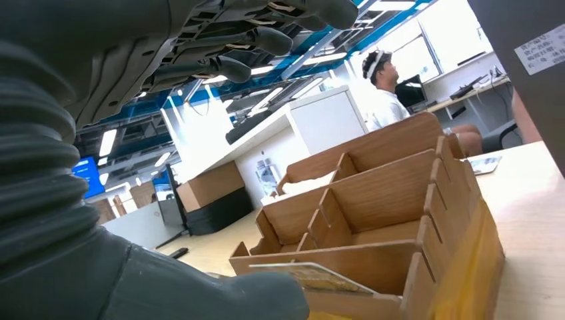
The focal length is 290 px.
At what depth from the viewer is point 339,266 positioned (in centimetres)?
20.0
